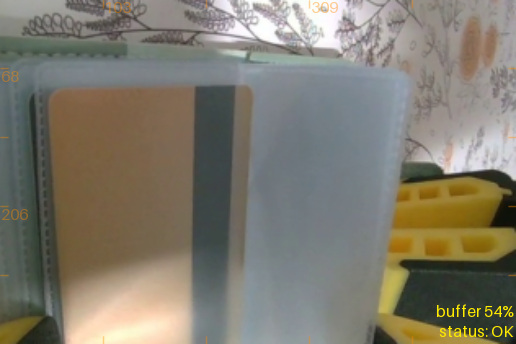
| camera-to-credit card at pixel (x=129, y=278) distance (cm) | 10 |
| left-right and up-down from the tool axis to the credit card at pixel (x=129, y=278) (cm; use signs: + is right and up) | -2, +1 |
